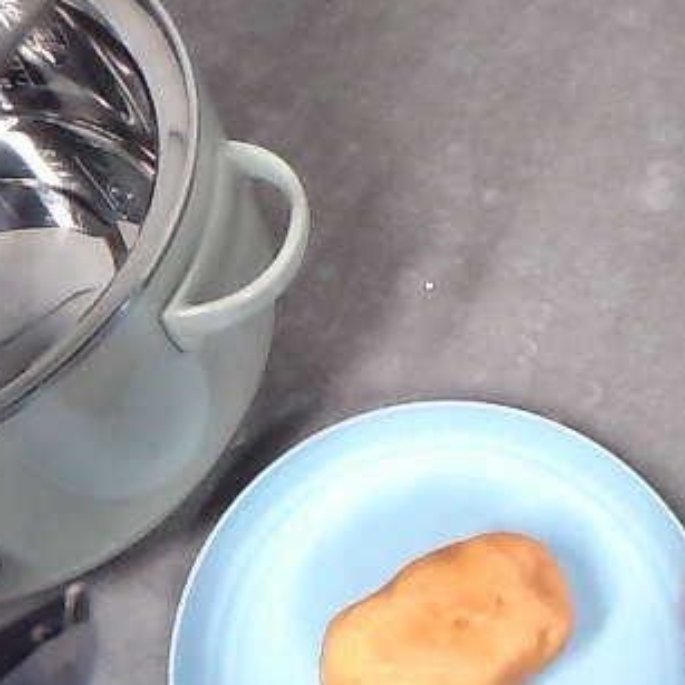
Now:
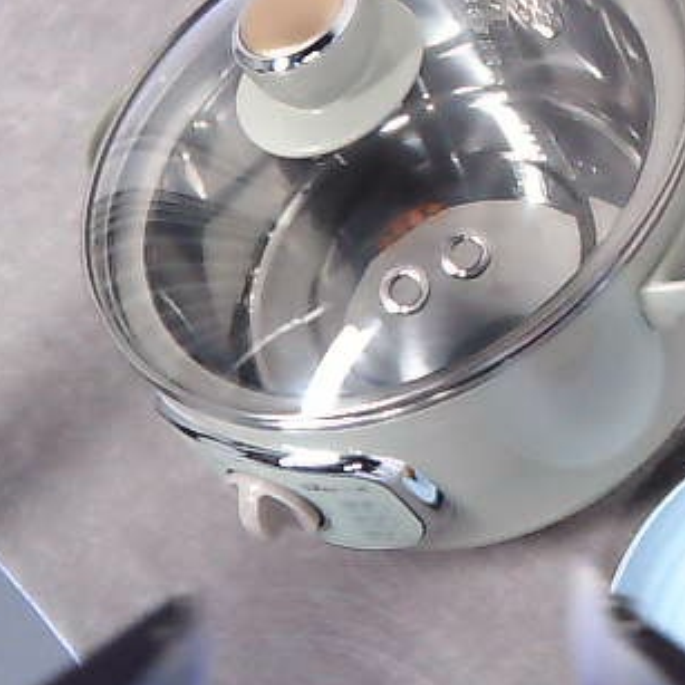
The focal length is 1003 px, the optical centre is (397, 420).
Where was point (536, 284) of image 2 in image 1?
[69, 313]
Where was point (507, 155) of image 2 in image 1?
[30, 181]
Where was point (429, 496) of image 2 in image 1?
out of view
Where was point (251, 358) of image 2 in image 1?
out of view
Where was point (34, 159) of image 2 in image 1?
out of view
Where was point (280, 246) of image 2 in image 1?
out of view
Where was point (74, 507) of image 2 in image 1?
out of view
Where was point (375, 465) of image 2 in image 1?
out of view
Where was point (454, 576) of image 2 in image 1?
hidden
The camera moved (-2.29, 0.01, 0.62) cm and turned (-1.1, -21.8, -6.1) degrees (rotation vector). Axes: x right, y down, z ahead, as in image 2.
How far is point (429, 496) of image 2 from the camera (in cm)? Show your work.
Match in image 1: out of view, so can't triangulate
Depth ≈ 35.2 cm
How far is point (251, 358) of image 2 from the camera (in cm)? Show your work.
Match in image 1: out of view, so can't triangulate
Depth ≈ 44.9 cm
